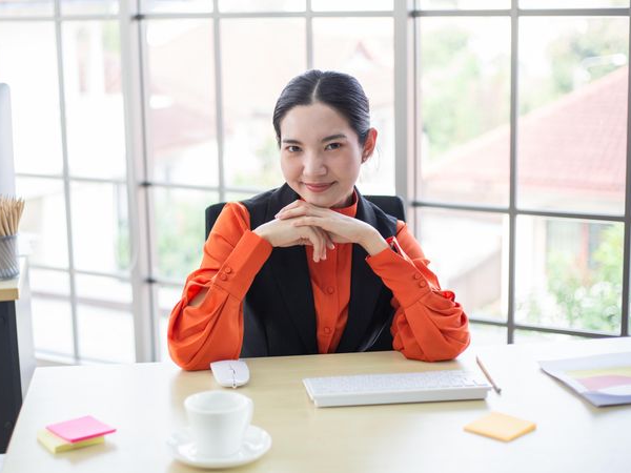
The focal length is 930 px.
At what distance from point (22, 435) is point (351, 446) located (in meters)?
0.55

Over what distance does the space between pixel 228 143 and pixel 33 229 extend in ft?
14.9

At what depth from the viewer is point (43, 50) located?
3842 mm

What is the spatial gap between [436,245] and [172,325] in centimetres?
974

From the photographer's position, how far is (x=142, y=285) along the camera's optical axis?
357cm

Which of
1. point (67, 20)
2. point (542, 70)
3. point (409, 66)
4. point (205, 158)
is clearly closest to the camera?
point (409, 66)

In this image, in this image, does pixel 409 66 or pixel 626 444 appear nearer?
pixel 626 444

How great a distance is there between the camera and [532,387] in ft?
5.86

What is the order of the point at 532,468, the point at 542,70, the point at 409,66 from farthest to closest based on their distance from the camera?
the point at 542,70, the point at 409,66, the point at 532,468

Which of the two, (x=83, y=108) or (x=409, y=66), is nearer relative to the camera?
(x=409, y=66)

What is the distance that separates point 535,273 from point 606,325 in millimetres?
666

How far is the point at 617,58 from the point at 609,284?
2.41ft

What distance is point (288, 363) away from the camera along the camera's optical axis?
6.27 feet

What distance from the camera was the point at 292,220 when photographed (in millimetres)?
2009

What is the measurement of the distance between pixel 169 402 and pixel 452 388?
1.71 ft

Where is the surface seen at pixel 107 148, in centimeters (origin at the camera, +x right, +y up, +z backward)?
(-94, 40, -418)

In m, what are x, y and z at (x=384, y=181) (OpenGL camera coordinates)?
(0.73, 0.58, -9.84)

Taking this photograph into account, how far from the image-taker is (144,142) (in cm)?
348

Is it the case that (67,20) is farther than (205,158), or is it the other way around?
(205,158)

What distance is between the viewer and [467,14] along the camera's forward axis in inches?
112

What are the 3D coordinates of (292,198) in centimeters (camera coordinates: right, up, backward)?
(-5, 9, -215)

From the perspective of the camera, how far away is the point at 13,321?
2.47m

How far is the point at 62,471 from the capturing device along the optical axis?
4.68ft
